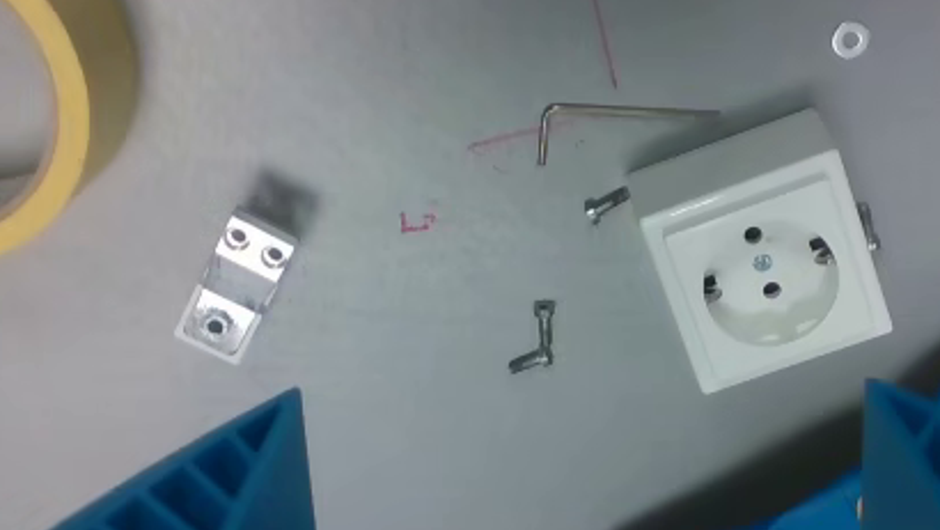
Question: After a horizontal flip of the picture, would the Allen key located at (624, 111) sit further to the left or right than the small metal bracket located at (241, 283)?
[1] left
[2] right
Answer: 1

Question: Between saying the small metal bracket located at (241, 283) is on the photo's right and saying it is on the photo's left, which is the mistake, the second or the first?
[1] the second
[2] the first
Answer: 2

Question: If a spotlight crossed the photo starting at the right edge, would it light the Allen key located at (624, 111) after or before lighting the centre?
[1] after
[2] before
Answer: 2

